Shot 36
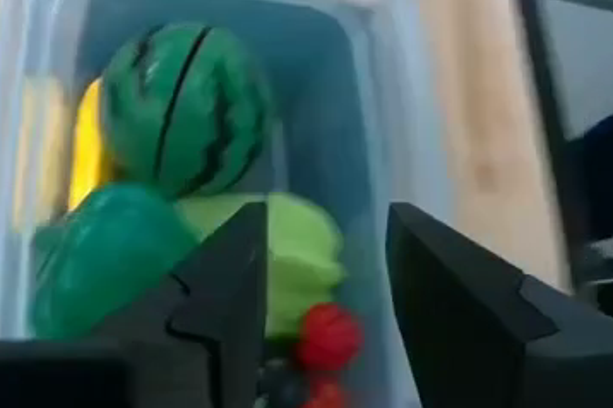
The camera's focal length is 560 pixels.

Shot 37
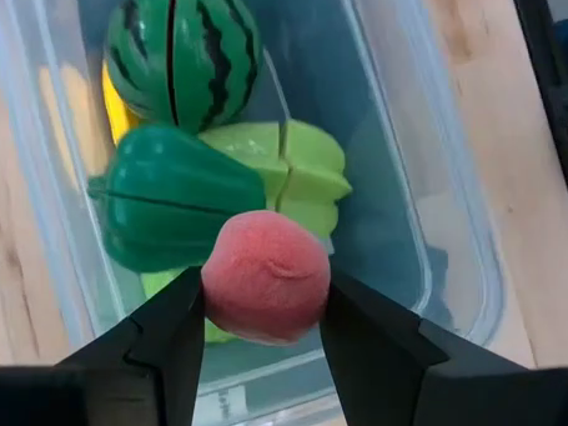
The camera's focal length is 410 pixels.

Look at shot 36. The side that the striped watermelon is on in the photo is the left.
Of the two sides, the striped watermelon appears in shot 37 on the left.
